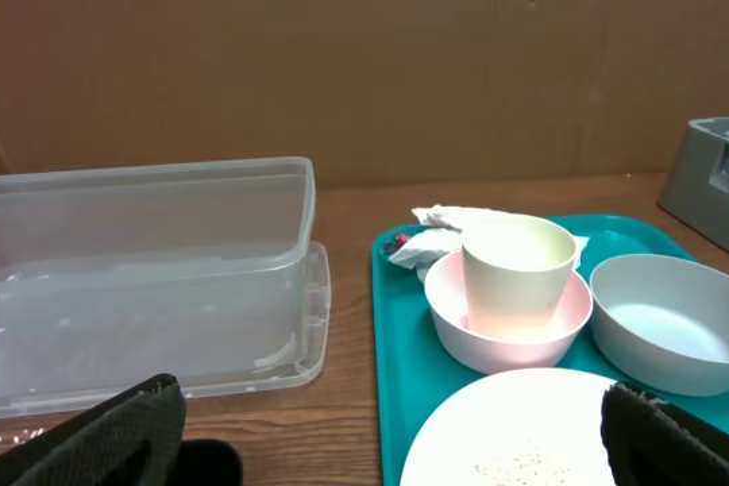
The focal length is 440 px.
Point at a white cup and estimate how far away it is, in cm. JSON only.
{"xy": [519, 247], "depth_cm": 32.5}
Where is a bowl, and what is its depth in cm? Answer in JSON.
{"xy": [689, 330], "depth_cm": 34.2}
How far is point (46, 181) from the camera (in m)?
0.386
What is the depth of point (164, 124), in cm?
55.3
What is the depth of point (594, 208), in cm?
54.5
